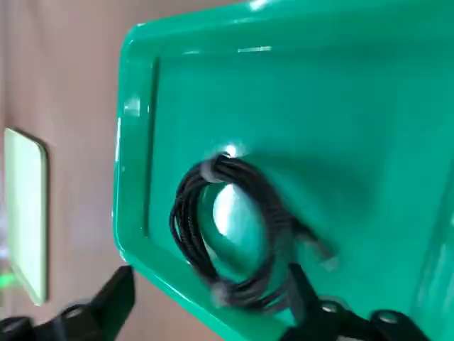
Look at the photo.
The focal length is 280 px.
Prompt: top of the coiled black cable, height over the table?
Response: 4.5cm.

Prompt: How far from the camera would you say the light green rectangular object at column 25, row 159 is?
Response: 61.4cm.

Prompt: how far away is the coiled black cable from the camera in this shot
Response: 20.7cm.

